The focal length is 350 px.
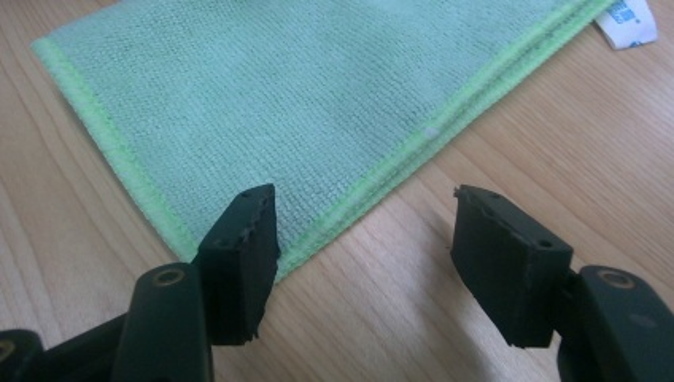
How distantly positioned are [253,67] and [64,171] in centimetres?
7.5

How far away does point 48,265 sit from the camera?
10.7cm

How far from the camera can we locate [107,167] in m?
0.11

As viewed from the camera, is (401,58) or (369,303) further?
(401,58)

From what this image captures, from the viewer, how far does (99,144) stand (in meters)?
0.11

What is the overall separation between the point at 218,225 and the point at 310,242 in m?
0.03

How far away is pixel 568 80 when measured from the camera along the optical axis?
0.14 metres

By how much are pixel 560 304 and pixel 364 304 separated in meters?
0.05

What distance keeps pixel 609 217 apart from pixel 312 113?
4.11 inches

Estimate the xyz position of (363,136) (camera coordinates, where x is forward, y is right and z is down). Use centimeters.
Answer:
(10.4, 0.8, -1.6)

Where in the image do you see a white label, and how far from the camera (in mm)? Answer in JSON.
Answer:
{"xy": [628, 21], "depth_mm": 151}

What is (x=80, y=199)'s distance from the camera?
11.6cm

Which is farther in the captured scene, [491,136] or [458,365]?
[491,136]

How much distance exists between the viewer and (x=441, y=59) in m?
0.12

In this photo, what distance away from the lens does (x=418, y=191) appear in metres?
0.12

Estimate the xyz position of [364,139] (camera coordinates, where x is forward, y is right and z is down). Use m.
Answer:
(0.104, 0.009, -0.015)

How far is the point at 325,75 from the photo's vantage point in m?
0.12

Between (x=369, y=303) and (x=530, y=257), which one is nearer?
(x=530, y=257)
